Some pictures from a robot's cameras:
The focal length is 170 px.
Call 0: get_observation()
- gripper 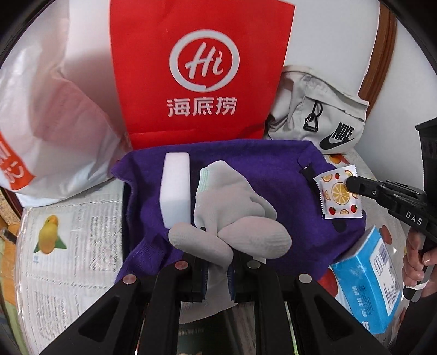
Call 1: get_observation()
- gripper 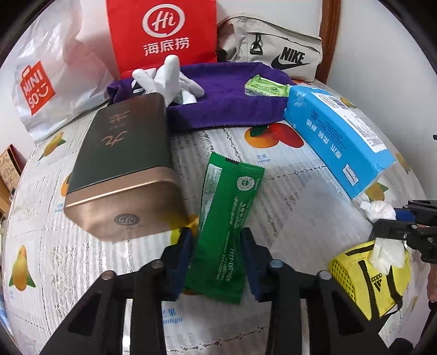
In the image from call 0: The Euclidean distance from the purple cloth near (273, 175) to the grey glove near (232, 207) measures 0.180 meters.
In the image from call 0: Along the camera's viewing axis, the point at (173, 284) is 0.064 meters out.
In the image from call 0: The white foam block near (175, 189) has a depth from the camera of 0.164 meters.
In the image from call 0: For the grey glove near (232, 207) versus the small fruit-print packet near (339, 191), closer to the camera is the grey glove.
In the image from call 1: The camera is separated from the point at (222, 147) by 0.183 meters.
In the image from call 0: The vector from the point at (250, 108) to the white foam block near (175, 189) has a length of 0.165 meters.
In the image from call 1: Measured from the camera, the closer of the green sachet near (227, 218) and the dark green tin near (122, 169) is the dark green tin.
